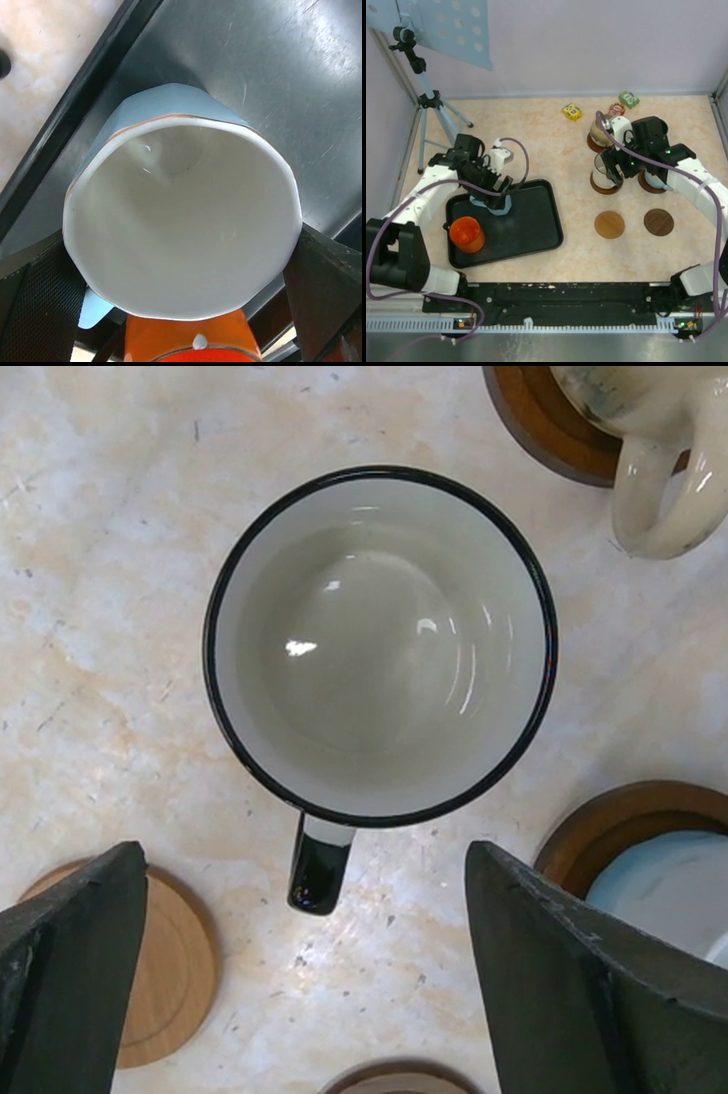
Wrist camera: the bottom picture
Would you say the coaster located at 626,828 is less than 3 inches from the gripper's fingertips?
=> Nope
Which way is the beige cup located at 674,431 from the gripper, left or right?
=> Right
Does the end effector need a leftward or rightward shift to align with the white dark-rimmed cup located at 380,642?
=> Right
Determine if the end effector, advanced 10 inches along its pointing direction, would still be short of the beige cup located at 674,431.
=> Nope
Would the white dark-rimmed cup located at 380,642 remain out ahead of the end effector after it moves 10 inches forward?
=> Nope
